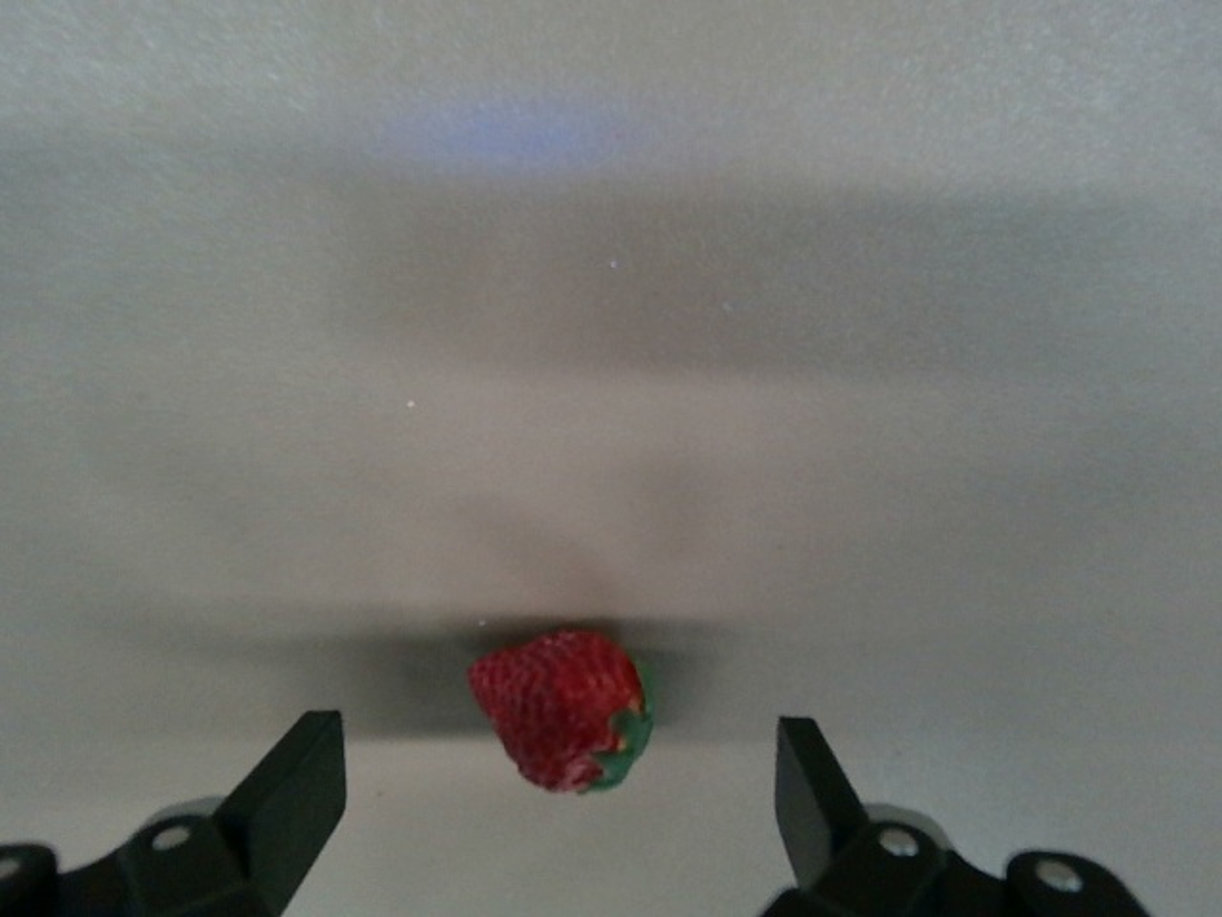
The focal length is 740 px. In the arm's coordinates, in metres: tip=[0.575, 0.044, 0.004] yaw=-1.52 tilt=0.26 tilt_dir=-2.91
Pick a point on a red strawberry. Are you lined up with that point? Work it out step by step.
Red strawberry: at (562, 698)
Spot straight below the gripper: (567, 730)
Offset right in the image ≈ 0.000 m
Offset up in the image ≈ 0.019 m
Image right, in the arm's axes = (cos(yaw), sin(yaw)) = (cos(-1.52), sin(-1.52)) = (0.051, -0.999)
Image up, in the arm's axes = (-sin(yaw), cos(yaw)) = (0.999, 0.051)
Move = offset right · image right + offset up · image up = 0.000 · (0.051, -0.999) + 0.019 · (0.999, 0.051) = (0.019, 0.001) m
Goal = tip + move = (0.575, 0.044) + (0.019, 0.001) = (0.594, 0.045) m
Distance to move = √(0.019² + 0.001²) = 0.019 m
Lined up (within 0.02 m)? 0.019 < 0.02, so yes
